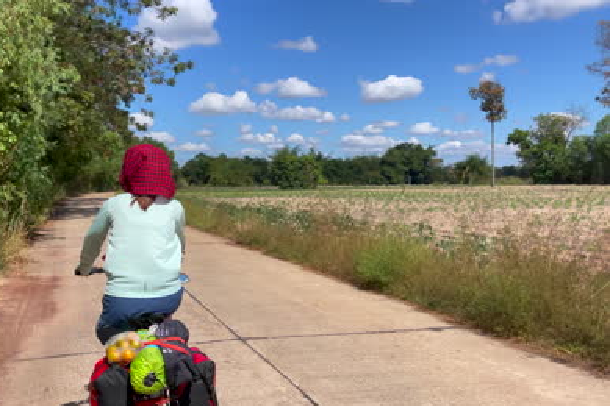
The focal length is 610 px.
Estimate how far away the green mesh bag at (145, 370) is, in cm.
263.7
